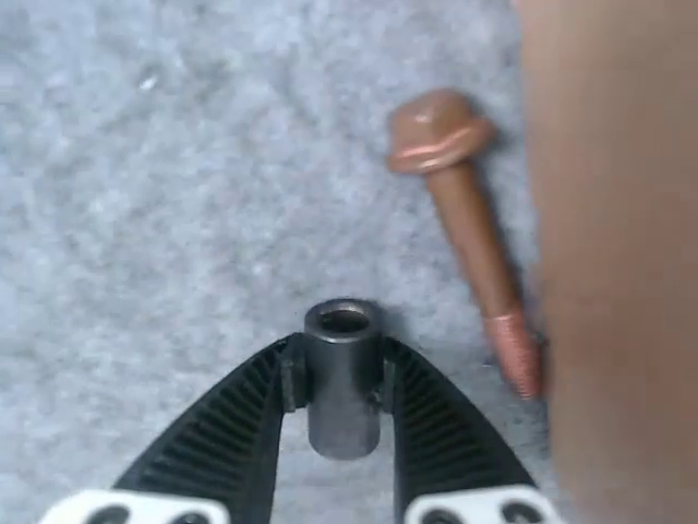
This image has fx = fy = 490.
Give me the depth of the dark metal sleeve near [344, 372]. 107 millimeters
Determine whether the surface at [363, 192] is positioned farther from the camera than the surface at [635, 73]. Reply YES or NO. YES
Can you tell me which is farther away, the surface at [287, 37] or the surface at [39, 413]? the surface at [39, 413]
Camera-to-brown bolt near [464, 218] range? 95 millimeters
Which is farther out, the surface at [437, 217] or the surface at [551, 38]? the surface at [437, 217]
